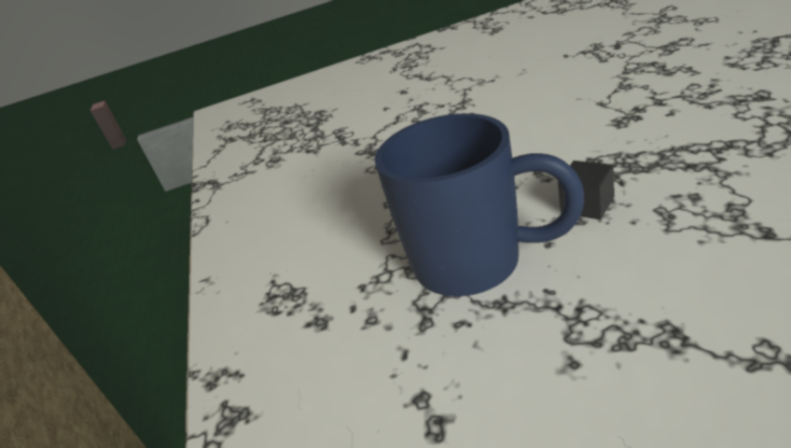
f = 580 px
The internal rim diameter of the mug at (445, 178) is 6.8 cm.
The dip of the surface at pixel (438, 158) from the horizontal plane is 88°.
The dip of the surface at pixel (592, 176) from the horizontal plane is 0°.
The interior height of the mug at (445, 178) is 7.6 cm.
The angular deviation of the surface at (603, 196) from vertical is 0°.
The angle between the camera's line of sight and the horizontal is 34°.
